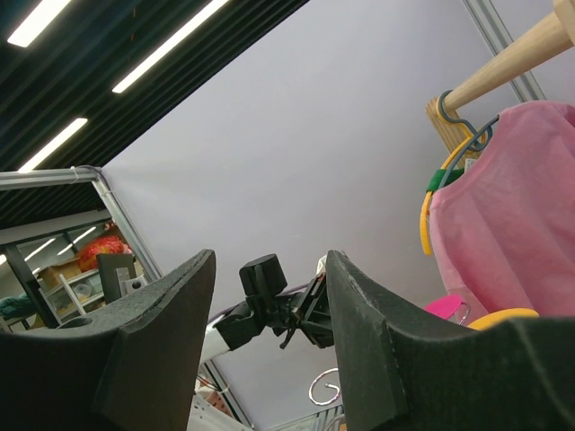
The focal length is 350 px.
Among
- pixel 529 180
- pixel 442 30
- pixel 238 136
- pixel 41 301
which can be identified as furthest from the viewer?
pixel 41 301

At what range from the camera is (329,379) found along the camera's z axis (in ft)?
3.15

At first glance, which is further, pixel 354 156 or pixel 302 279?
pixel 302 279

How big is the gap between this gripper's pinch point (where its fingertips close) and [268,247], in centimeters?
78.1

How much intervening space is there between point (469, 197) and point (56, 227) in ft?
15.40

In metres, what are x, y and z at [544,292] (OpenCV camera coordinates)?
(0.435, 0.133, 0.580)

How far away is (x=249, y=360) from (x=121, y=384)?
1.03m

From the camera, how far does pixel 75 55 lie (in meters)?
2.13

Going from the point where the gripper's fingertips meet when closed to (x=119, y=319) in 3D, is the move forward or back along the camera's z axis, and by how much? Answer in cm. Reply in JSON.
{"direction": "back", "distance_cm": 7.3}

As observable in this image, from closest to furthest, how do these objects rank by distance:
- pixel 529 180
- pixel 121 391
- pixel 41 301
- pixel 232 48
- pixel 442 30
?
pixel 121 391
pixel 529 180
pixel 442 30
pixel 232 48
pixel 41 301

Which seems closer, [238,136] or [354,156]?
[354,156]

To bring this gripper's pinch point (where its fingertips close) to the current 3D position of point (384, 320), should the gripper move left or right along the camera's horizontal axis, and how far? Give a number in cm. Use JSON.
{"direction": "right", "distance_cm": 2.8}

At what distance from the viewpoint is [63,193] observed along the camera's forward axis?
12.982 ft

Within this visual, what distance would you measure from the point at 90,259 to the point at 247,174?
3.97 m

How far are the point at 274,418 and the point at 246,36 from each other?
2915 millimetres

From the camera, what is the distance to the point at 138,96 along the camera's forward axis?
297.0 centimetres

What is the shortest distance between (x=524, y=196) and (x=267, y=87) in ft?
1.95

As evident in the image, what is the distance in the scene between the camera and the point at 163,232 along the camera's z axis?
100.1 centimetres

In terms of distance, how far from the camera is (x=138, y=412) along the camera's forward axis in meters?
0.07

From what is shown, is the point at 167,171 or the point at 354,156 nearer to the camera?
the point at 354,156

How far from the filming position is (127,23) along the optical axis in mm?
2125

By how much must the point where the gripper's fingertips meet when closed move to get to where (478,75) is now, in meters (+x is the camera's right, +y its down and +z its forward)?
(0.220, -0.171, 0.232)

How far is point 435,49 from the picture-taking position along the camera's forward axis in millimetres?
751

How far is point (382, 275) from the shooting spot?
2.830 ft

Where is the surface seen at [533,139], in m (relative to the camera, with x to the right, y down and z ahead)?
(0.426, -0.126, 0.593)

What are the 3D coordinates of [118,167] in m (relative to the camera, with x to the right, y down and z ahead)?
(-0.482, -0.132, 1.005)

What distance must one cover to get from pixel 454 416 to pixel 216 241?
37.08 inches
